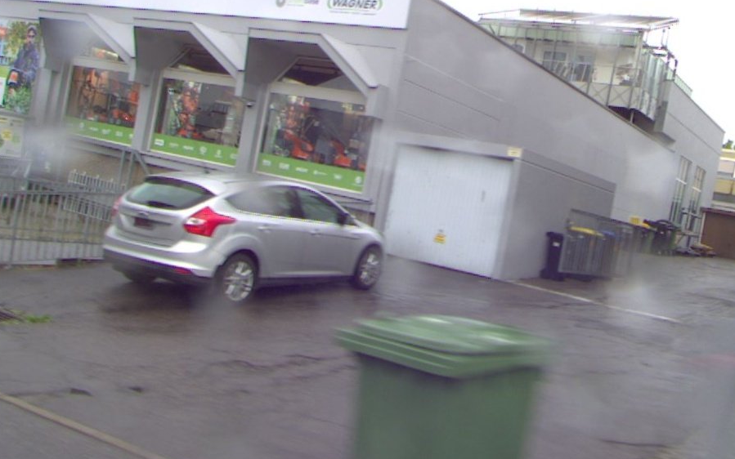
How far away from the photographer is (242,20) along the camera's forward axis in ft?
61.6

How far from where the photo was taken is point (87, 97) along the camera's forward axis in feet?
77.8

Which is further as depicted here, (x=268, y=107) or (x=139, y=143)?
(x=139, y=143)

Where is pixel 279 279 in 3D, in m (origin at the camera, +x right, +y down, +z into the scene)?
(-1.08, 0.60, 10.14)

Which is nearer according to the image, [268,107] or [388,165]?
[388,165]

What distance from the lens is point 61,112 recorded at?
2273 centimetres

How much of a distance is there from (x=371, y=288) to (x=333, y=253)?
1.06 metres

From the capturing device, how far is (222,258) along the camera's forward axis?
924cm

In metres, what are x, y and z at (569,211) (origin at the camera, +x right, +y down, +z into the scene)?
(4.35, -0.37, 17.05)

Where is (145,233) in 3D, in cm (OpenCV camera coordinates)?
(-249, 5, 935)

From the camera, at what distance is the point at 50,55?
22.2 metres

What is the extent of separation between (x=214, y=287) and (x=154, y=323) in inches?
32.2

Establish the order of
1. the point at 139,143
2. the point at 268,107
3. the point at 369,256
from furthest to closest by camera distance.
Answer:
the point at 139,143, the point at 268,107, the point at 369,256

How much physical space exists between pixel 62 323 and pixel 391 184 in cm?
900

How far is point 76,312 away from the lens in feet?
28.9

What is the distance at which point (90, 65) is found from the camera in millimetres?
22312

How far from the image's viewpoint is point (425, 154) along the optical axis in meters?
16.0

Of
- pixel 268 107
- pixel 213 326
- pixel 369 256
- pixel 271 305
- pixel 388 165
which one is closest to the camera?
pixel 213 326

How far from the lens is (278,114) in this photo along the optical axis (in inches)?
756

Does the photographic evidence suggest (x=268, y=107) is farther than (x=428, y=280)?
Yes

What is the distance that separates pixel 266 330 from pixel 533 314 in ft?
15.4

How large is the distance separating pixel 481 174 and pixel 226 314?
291 inches

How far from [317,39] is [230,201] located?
709cm
